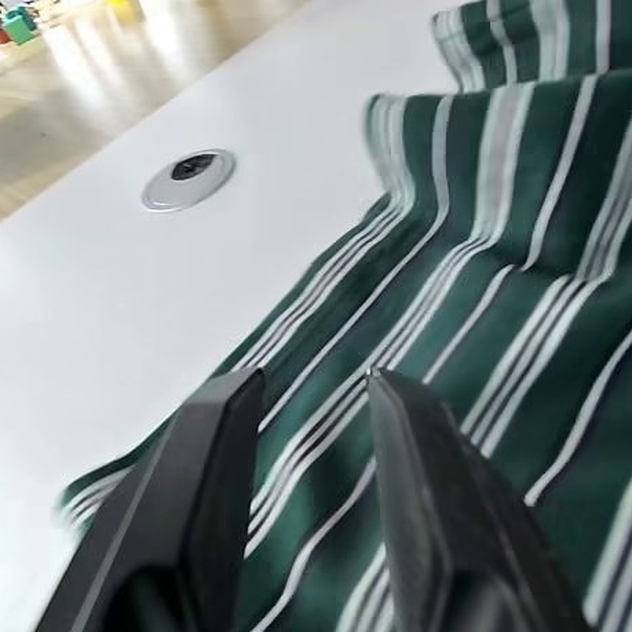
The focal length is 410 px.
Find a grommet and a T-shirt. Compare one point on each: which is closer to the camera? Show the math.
Grommet: at (189, 181), depth ≈ 25.0 cm
T-shirt: at (567, 254), depth ≈ 13.5 cm
Comparison: 13.5 < 25.0
Closer to the camera: T-shirt
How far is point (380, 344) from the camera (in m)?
0.139
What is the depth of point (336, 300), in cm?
15.5
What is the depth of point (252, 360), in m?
0.150
